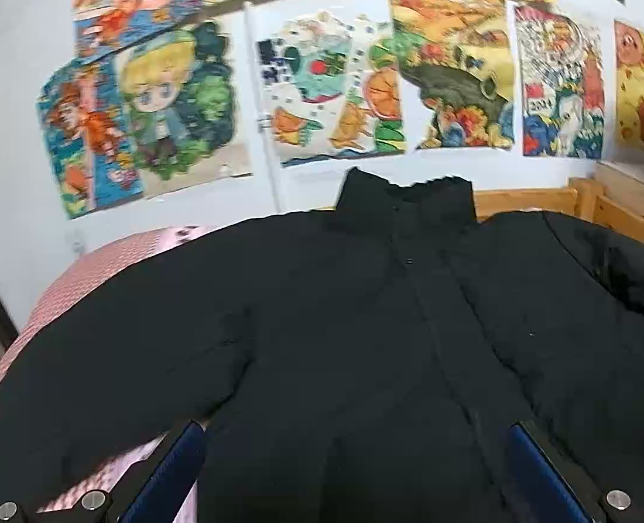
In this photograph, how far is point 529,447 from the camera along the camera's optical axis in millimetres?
78

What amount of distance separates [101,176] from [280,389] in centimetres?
70.6

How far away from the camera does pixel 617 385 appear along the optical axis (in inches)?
8.87

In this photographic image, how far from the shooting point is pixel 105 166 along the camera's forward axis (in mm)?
701

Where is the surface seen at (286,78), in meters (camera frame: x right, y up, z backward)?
(-0.076, 0.365, -0.648)

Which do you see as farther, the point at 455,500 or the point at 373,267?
the point at 373,267

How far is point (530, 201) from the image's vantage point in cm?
68.8

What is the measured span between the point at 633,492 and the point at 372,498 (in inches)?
7.37

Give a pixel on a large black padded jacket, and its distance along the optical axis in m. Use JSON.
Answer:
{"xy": [372, 335], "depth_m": 0.352}

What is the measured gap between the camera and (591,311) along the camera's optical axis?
328 millimetres

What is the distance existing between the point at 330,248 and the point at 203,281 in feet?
0.56

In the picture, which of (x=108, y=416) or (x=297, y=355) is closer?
(x=108, y=416)

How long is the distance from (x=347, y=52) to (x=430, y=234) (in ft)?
1.33

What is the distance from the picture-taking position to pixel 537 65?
611 mm

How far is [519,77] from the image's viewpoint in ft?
2.07

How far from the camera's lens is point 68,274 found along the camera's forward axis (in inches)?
15.78

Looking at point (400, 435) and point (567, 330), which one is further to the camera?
point (567, 330)

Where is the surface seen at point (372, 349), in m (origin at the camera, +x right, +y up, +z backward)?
(0.047, -0.084, -0.334)
